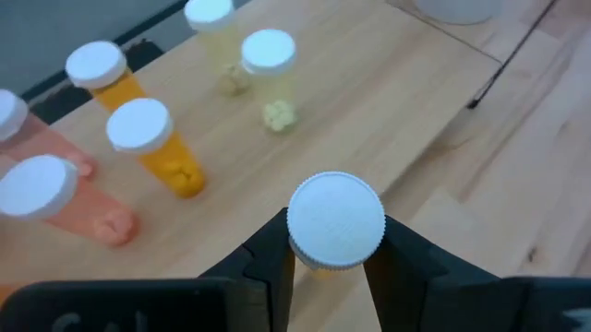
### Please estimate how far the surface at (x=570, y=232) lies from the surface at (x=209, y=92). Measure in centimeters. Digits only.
27.2

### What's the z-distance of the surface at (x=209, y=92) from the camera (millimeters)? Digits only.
216

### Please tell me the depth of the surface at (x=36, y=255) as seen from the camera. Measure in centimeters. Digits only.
16.8

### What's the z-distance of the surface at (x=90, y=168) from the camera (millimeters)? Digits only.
186

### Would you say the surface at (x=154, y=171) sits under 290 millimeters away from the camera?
Yes

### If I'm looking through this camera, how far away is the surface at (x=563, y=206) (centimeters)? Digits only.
21.4

